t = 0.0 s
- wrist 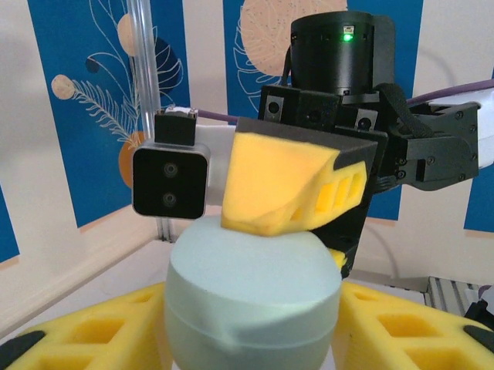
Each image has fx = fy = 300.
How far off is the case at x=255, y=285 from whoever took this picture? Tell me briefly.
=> The camera is 6.5cm from the case at x=255, y=285.
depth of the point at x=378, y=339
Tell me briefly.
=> Roughly 6.1cm from the viewpoint.
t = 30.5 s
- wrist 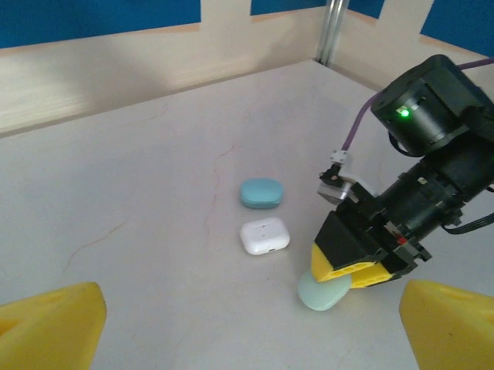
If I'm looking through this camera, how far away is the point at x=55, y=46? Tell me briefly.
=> I'd say 48.8cm.
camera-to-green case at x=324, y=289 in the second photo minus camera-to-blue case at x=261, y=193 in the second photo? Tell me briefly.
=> Just about -10.0cm.
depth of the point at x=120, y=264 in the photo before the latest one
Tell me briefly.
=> 77.2cm.
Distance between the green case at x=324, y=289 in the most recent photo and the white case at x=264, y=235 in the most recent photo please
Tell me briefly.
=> roughly 9.3cm
